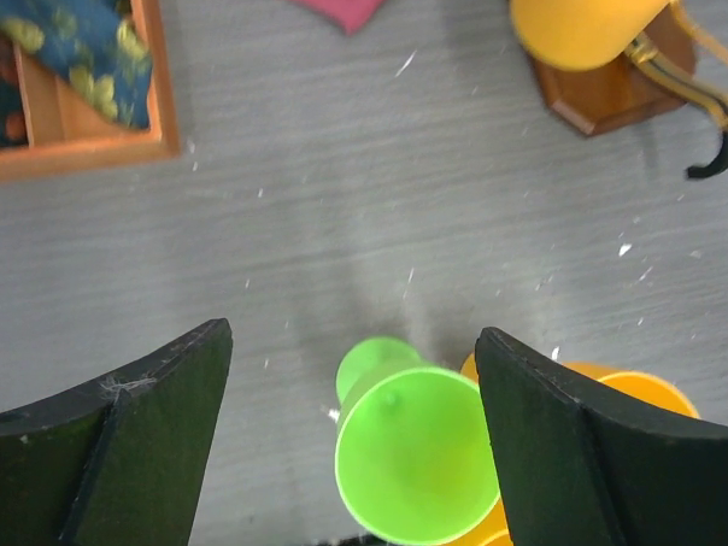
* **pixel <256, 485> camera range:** 37.6 cm
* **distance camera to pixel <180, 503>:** 10.7 cm
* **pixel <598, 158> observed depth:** 40.1 cm
